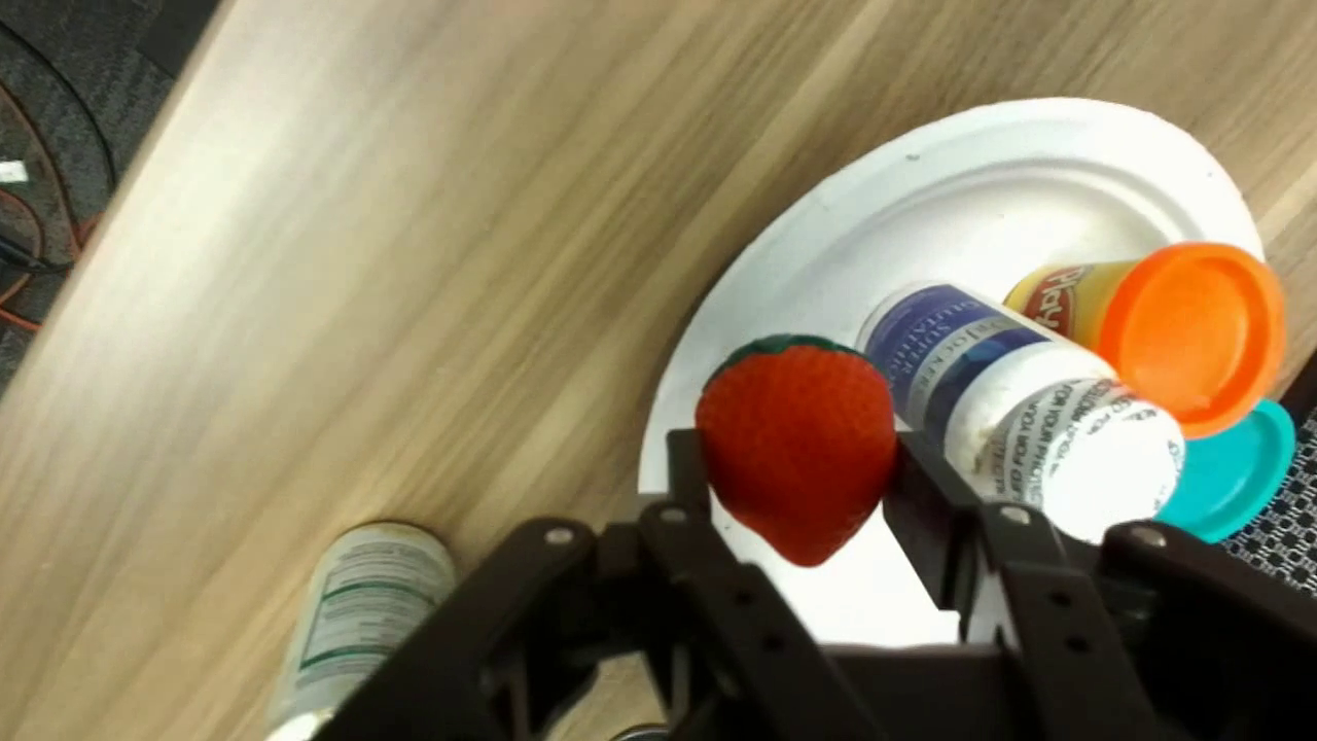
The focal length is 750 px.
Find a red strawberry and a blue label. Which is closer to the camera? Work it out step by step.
Red strawberry: pixel (797, 437), depth ≈ 14.9 cm
Blue label: pixel (936, 346), depth ≈ 20.1 cm
Depths: 14.9 < 20.1
Answer: red strawberry
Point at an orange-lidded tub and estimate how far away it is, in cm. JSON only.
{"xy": [1194, 334], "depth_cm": 19.7}
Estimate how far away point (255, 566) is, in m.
0.226
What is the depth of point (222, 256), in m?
0.191
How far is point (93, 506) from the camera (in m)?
0.209
